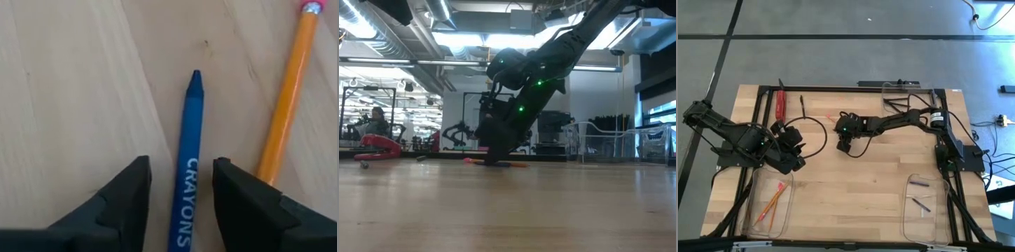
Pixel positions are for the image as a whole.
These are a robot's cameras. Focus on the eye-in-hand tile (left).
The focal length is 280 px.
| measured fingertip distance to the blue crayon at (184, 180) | 0.3 centimetres |
